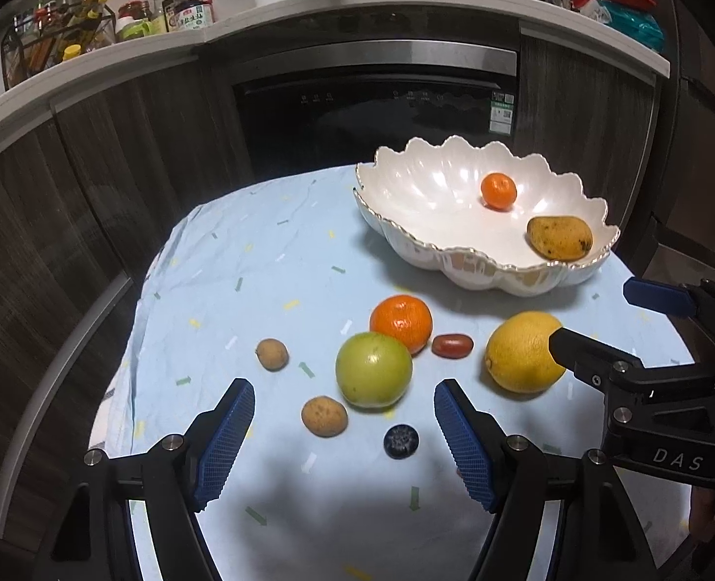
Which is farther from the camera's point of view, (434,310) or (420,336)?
(434,310)

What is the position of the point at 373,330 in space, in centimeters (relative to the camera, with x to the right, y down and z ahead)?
(1.1, 2.8, 20.9)

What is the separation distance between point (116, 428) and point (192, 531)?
0.215 meters

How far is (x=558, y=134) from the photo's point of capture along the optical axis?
17.03 inches

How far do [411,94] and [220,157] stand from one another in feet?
1.488

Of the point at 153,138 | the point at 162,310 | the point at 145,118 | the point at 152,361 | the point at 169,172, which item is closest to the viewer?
the point at 152,361

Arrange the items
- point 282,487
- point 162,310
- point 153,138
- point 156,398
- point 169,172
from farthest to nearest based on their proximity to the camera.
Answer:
1. point 169,172
2. point 153,138
3. point 162,310
4. point 156,398
5. point 282,487

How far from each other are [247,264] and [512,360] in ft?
0.864

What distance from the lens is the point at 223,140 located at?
60.6 centimetres

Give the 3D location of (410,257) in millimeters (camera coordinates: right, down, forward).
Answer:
(43, -27, 239)

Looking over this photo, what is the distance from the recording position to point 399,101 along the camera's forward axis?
19.46 inches

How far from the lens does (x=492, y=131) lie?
1.577 ft

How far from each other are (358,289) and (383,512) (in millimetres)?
184

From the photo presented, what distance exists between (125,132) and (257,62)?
0.307 metres

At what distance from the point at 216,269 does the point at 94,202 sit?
0.966ft

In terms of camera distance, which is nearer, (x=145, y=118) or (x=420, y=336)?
(x=420, y=336)

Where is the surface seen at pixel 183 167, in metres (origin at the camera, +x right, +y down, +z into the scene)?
(-0.358, -0.262, 0.513)

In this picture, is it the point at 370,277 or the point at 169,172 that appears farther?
the point at 169,172

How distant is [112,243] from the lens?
384mm

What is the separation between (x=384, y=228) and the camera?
0.230 meters

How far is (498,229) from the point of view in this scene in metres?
0.314

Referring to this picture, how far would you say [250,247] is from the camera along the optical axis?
0.327m

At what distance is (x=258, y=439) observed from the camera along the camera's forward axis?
0.566 feet
